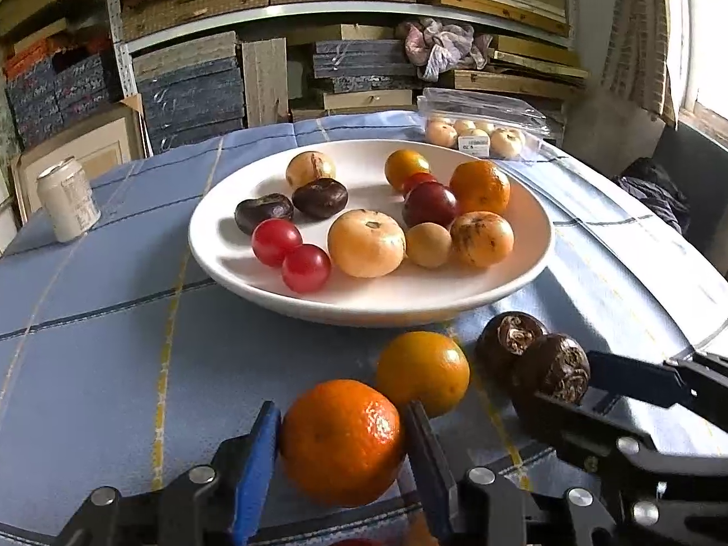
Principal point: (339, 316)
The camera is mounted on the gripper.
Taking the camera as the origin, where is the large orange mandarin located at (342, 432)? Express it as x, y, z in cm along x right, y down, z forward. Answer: (0.0, 3.4, 10.4)
